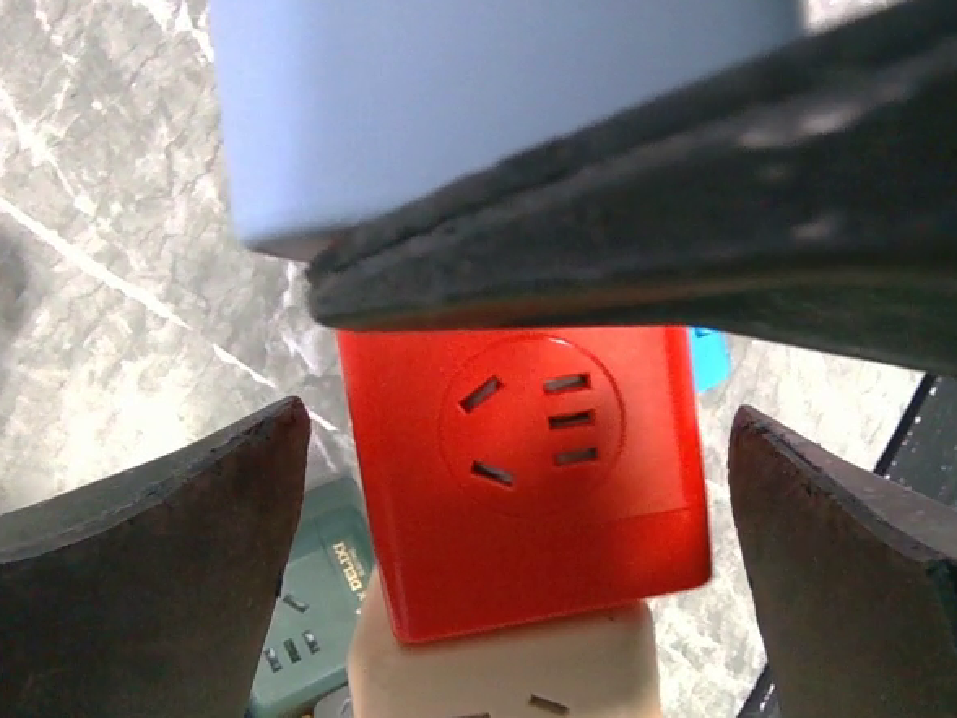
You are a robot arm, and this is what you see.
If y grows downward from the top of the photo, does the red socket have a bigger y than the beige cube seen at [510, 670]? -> No
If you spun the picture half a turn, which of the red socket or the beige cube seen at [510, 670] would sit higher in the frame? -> The beige cube
